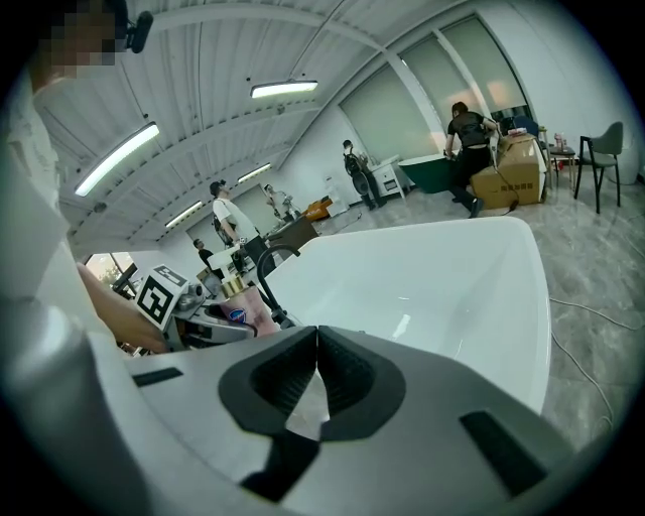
Question: How far into the scene is the surface at (x=417, y=329), counting from the camera?
Answer: about 70.3 centimeters

Question: Quick one: the surface at (x=389, y=254) nearer the lens than the surface at (x=313, y=278)?
Answer: yes

Question: Estimate depth: the surface at (x=243, y=201).
Answer: about 471.1 centimeters

Question: Find the depth of the bottle at (x=239, y=288).
Answer: about 21.7 centimeters

Question: What's the range from the camera to the surface at (x=220, y=310)?
Answer: about 23.2 centimeters

Question: Which one's further back, the surface at (x=324, y=319) or the surface at (x=271, y=218)?
Answer: the surface at (x=271, y=218)

Question: How far from the bottle at (x=239, y=288) is the surface at (x=417, y=329)?
Answer: about 88.5 centimeters

